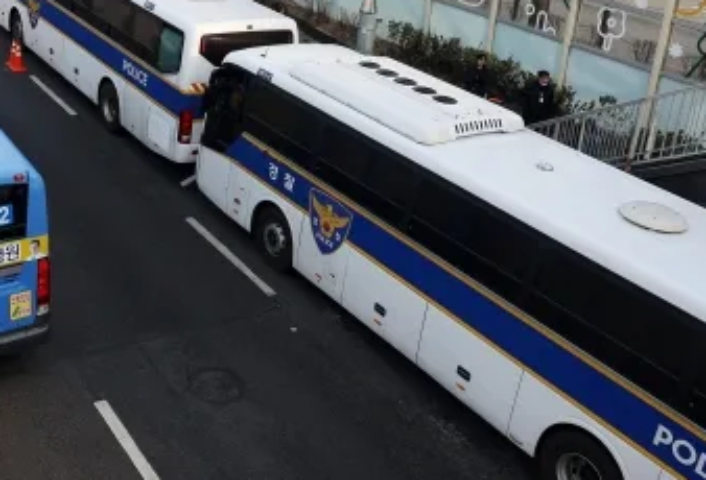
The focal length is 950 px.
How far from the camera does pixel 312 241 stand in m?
12.8

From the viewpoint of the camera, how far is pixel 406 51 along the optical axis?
21.1m

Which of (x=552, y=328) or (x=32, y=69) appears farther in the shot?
(x=32, y=69)

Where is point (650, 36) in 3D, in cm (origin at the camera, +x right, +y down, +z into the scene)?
(514, -356, 1680)

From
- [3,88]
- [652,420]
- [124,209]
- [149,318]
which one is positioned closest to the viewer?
[652,420]

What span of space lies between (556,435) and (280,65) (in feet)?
21.4

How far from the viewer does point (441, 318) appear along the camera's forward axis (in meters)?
10.7

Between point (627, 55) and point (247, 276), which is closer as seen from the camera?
point (247, 276)

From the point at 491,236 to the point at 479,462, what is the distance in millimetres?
2433

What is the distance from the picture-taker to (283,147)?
43.0 feet

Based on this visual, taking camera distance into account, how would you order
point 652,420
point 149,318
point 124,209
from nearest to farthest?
1. point 652,420
2. point 149,318
3. point 124,209

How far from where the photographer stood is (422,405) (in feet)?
37.0

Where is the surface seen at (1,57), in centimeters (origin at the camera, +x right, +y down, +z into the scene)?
(-812, -421, 2113)

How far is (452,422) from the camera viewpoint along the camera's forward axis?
11070 millimetres

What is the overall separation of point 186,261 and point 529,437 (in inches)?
229

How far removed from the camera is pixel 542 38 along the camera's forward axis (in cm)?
1882

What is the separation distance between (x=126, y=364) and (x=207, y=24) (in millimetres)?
6340

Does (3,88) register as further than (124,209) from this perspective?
Yes

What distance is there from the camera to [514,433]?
10.1 m

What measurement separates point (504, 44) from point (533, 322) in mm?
11143

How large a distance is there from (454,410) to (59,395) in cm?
451

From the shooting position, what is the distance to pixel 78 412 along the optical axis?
34.0 ft

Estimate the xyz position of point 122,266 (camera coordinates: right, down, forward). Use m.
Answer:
(-3.28, 0.37, 13.32)
